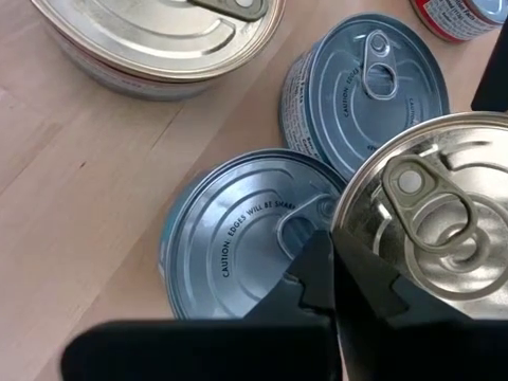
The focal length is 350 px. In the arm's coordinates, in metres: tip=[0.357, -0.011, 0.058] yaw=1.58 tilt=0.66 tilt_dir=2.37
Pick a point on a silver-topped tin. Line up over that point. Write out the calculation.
Silver-topped tin: at (481, 201)
Spot straight below the gripper: (282, 243)
Gap right in the picture ≈ 0.049 m
Gap up in the picture ≈ 0.016 m
Picture right, in the arm's axes = (cos(yaw), sin(yaw)) = (cos(1.58), sin(1.58)) = (-0.009, 1.000)
Picture up, in the arm's axes = (-sin(yaw), cos(yaw)) = (-1.000, -0.009)
Move = gap right × picture right + gap up × picture up = 0.049 × (-0.009, 1.000) + 0.016 × (-1.000, -0.009) = (-0.016, 0.049) m
Goal = tip + move = (0.357, -0.011) + (-0.016, 0.049) = (0.341, 0.038) m
Length of the move = √((-0.016)² + 0.049²) = 0.052 m
Already lined up (within 0.02 m)? 0.052 ≥ 0.02, so no
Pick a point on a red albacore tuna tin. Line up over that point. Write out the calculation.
Red albacore tuna tin: at (457, 19)
Spot straight below the gripper: (282, 243)
Gap right in the picture ≈ 0.124 m
Gap up in the picture ≈ 0.134 m
Picture right, in the arm's axes = (cos(yaw), sin(yaw)) = (cos(1.58), sin(1.58)) = (-0.009, 1.000)
Picture up, in the arm's axes = (-sin(yaw), cos(yaw)) = (-1.000, -0.009)
Move = gap right × picture right + gap up × picture up = 0.124 × (-0.009, 1.000) + 0.134 × (-1.000, -0.009) = (-0.135, 0.123) m
Goal = tip + move = (0.357, -0.011) + (-0.135, 0.123) = (0.222, 0.112) m
Length of the move = √((-0.135)² + 0.123²) = 0.183 m
Already lined up (within 0.02 m)? 0.183 ≥ 0.02, so no
